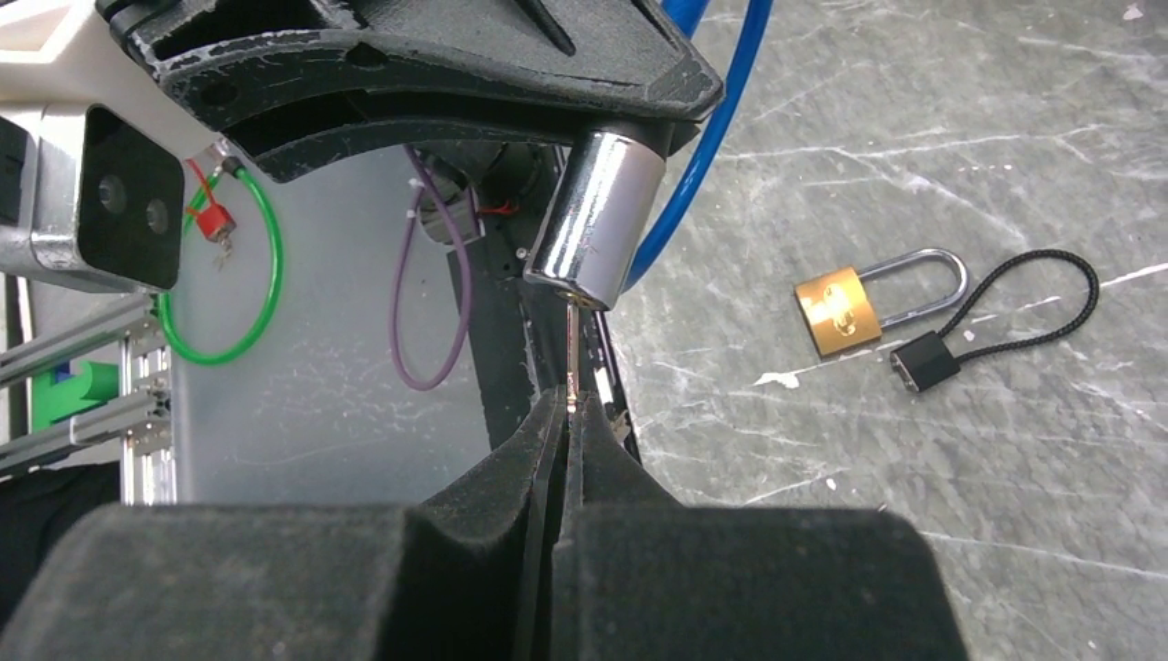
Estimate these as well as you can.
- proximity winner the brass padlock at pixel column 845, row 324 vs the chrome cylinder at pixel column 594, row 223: chrome cylinder
